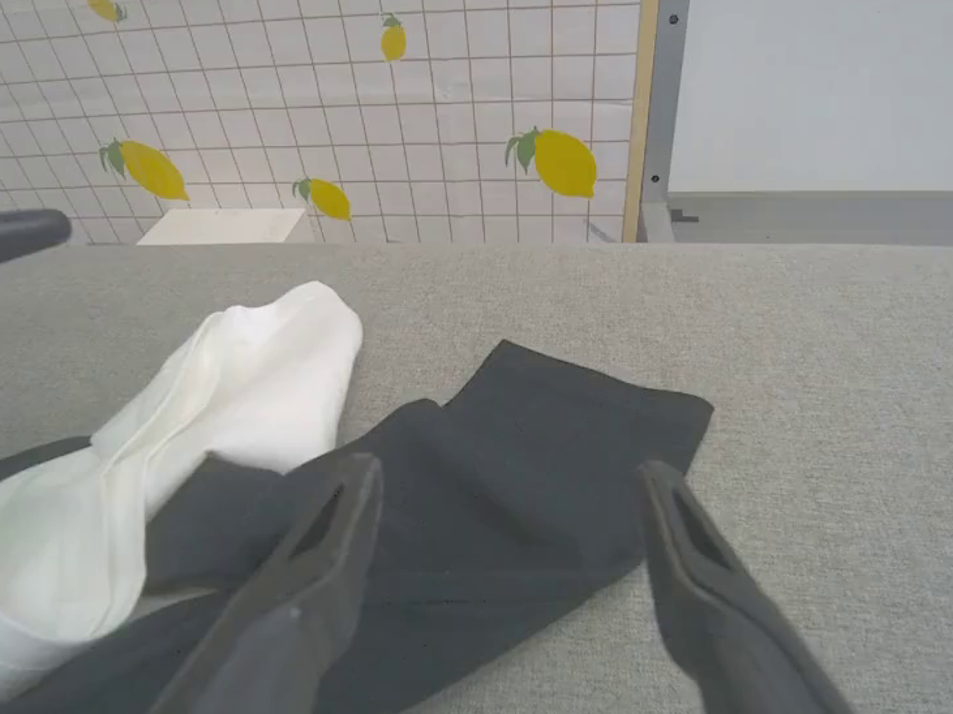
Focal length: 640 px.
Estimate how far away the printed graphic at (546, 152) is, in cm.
78.2
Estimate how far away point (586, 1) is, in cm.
65.8
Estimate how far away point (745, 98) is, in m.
0.858
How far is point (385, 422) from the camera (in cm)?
26.1
